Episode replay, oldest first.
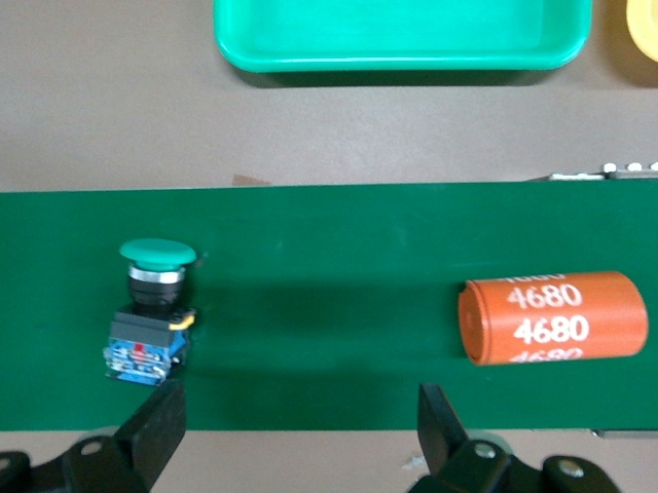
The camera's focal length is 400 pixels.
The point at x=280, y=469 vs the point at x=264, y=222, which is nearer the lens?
Should be the point at x=264, y=222.

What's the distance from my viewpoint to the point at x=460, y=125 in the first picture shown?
Estimated at 294 mm.

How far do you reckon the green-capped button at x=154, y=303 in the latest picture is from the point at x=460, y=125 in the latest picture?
240 mm or so.

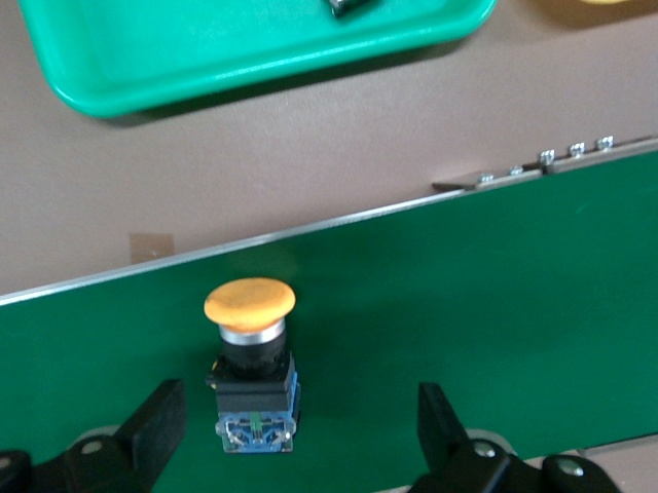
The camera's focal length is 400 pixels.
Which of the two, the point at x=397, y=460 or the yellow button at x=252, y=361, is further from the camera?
The point at x=397, y=460 lies farther out.

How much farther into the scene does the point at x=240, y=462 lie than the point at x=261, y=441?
The point at x=240, y=462 sits 35 mm further back.

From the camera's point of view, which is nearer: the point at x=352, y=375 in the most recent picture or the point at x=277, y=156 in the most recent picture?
The point at x=352, y=375 in the most recent picture, it seems.

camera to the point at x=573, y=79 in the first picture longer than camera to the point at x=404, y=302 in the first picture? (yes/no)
Yes.

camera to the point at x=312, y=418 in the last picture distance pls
The camera is 207 mm from the point at x=312, y=418 in the last picture.

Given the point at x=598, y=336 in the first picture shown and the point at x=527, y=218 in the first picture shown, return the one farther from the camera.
Probably the point at x=527, y=218 in the first picture shown.

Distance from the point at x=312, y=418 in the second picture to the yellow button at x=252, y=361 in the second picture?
58 mm

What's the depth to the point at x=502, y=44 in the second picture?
The camera is 238 mm from the point at x=502, y=44 in the second picture.

